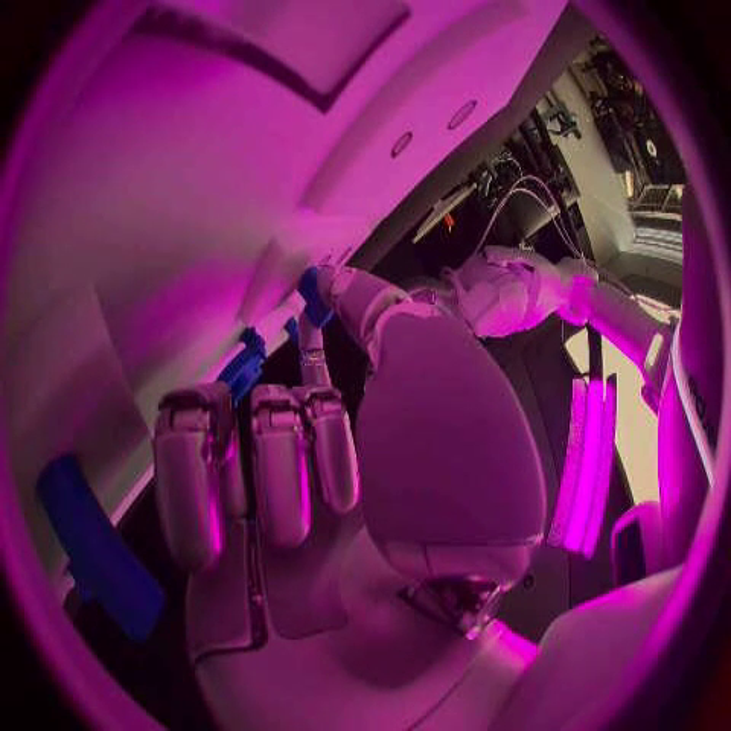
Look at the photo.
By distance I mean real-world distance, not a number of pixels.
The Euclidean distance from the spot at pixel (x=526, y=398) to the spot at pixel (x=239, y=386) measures 231.7 cm.
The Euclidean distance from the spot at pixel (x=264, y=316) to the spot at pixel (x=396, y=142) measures 10.4 cm.
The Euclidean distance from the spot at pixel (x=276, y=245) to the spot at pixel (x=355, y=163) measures 4.4 cm.
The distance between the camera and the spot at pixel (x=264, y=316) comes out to 11.7 cm.
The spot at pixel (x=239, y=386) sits 16.3 cm from the camera.
